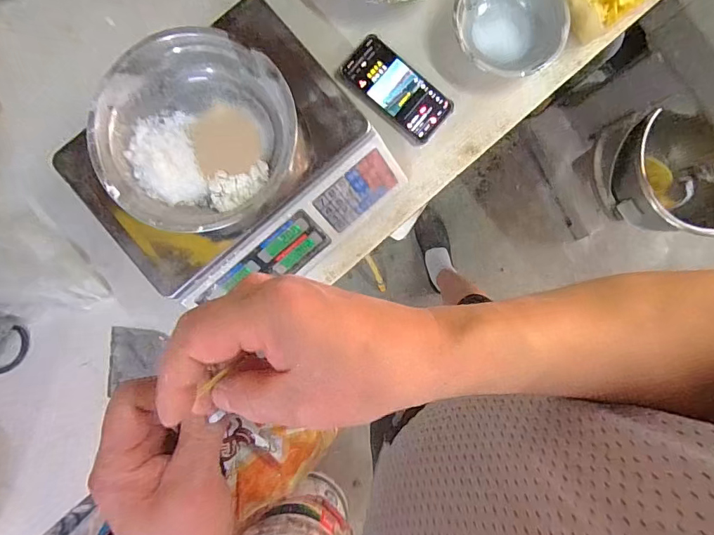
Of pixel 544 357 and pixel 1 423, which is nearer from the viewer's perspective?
pixel 544 357

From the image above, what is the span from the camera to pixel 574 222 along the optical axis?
54.91 inches

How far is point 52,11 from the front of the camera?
68.2cm

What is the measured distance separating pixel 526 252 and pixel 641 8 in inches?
39.35

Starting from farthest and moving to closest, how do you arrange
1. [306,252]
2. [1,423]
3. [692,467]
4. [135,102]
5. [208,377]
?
[1,423], [306,252], [135,102], [208,377], [692,467]

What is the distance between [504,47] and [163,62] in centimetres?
47.0

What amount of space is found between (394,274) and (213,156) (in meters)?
1.00

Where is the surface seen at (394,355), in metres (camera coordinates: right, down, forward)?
(0.019, 0.042, 0.221)

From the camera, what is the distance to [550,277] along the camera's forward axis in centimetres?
154.7

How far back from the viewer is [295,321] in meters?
0.21

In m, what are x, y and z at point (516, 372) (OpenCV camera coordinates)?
(0.085, 0.055, 0.236)

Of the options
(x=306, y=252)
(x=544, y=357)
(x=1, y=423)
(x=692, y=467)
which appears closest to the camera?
(x=692, y=467)

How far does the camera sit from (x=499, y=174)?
146.6 cm

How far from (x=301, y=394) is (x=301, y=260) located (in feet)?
1.41

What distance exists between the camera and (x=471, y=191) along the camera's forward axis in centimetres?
151.5

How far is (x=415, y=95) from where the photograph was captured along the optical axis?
654 mm

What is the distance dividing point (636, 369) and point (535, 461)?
0.249ft

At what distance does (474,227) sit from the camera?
1568mm

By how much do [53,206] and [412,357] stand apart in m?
0.69

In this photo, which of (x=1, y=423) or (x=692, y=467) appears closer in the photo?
(x=692, y=467)

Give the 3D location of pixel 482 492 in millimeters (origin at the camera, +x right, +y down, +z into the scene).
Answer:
(75, 133, 270)

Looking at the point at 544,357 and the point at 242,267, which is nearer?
the point at 544,357

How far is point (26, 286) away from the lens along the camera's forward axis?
2.175 ft
